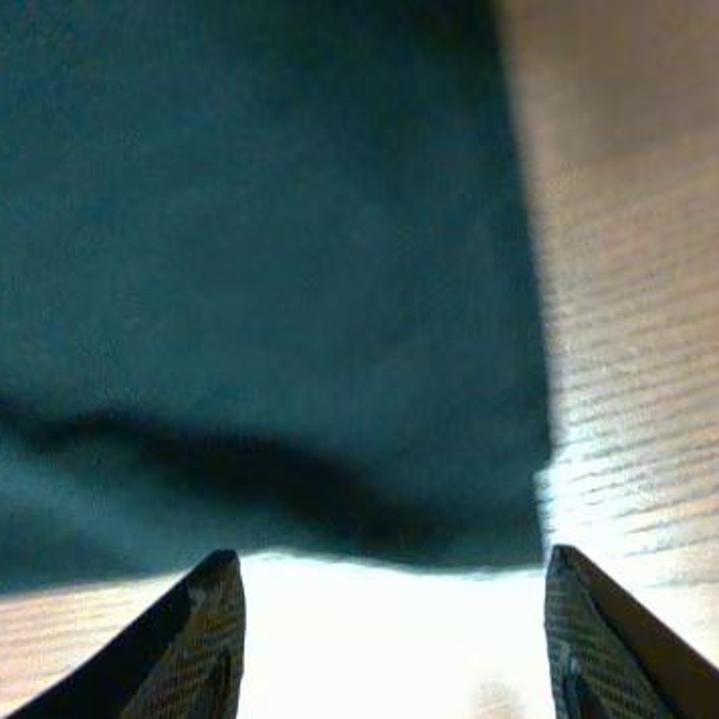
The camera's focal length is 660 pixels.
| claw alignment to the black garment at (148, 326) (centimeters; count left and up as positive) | [6.2, 1.0] |
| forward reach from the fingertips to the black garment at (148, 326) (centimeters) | 8.2 |
